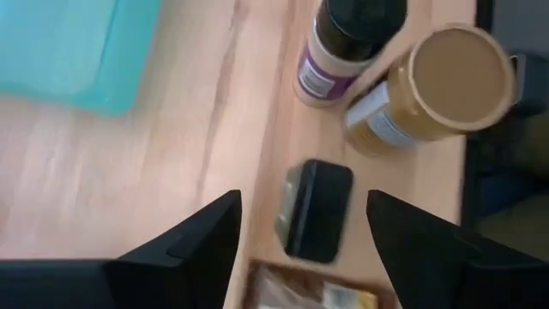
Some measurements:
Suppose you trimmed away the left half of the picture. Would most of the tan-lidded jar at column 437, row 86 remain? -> Yes.
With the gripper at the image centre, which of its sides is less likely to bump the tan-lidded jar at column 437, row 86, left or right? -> Left.
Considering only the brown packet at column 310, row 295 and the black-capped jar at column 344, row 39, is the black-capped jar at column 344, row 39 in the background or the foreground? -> The foreground.
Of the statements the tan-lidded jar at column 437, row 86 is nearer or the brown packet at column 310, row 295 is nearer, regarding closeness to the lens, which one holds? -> The tan-lidded jar is nearer.
